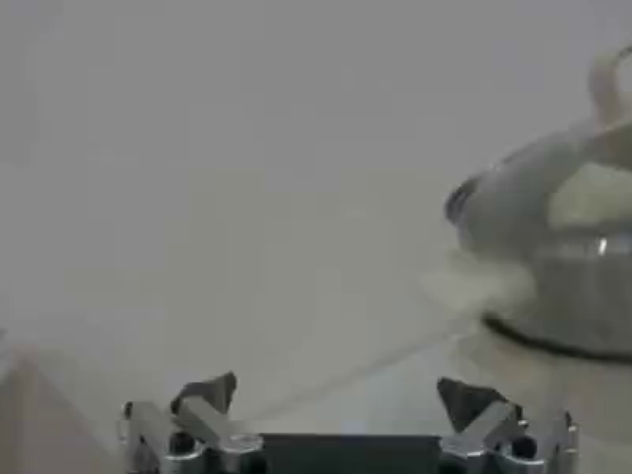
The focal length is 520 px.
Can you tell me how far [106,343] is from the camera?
2.166ft

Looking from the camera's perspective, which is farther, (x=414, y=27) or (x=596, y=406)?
(x=414, y=27)

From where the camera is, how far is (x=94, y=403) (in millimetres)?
676

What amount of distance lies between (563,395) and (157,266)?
48.6 cm

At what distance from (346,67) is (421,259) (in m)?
0.252

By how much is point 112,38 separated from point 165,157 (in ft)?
0.460

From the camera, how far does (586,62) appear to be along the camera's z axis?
2.021 feet

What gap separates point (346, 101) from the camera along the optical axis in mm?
619

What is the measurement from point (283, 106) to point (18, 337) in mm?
439

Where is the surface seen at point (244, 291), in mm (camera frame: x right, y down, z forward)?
(-91, 70, 659)

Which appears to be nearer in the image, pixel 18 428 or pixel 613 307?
pixel 613 307

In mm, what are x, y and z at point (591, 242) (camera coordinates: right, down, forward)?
(131, 3, 247)

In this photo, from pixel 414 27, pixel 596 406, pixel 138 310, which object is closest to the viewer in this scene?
pixel 596 406

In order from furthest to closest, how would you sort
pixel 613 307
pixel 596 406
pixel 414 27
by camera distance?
1. pixel 414 27
2. pixel 596 406
3. pixel 613 307

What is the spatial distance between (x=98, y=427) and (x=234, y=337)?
0.224m

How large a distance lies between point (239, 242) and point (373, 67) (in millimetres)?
262

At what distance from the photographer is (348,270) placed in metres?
0.662

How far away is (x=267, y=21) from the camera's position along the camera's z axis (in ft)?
1.952

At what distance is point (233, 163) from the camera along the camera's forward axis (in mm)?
625

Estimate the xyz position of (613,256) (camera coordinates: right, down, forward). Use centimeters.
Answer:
(13.5, 0.9, 23.5)

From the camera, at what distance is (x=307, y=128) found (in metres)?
0.622

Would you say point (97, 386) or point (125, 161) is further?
point (97, 386)

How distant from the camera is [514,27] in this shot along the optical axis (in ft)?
1.986
